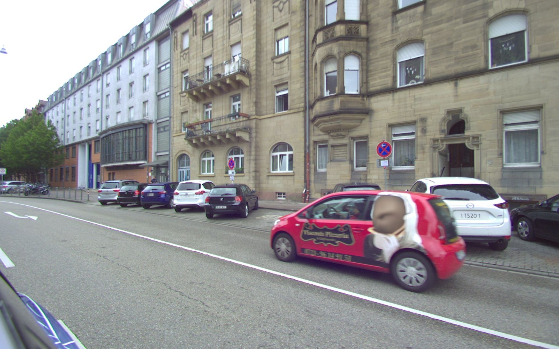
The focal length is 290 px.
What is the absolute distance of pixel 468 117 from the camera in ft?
38.3

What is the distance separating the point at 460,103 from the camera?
467 inches

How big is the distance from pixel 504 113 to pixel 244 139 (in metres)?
13.5

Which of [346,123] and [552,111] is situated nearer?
[552,111]

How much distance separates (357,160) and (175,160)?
17319 mm

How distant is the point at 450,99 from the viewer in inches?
475

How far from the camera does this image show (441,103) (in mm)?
12293

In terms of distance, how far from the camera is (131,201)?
678 inches

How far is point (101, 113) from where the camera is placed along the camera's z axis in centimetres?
3914

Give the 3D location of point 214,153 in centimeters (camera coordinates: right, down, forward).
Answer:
(-461, -146, 2198)

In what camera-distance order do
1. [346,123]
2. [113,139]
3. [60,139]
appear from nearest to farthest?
1. [346,123]
2. [113,139]
3. [60,139]

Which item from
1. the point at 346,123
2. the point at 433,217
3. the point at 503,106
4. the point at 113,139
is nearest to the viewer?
the point at 433,217

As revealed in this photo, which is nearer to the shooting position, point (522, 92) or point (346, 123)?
point (522, 92)

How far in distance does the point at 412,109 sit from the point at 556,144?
16.4 ft

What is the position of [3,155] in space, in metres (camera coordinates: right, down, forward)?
(-47.47, -3.14, 50.76)

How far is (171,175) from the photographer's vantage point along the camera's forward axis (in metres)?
26.7

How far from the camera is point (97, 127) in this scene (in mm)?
40704

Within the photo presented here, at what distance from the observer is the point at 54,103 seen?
5673 centimetres

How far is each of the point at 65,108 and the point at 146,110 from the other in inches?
1228

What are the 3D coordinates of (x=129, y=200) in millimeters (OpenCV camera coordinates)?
(-8618, 1536, 17190)

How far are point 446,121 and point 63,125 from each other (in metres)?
61.4

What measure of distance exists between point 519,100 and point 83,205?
2557 centimetres

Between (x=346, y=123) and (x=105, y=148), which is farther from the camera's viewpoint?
(x=105, y=148)
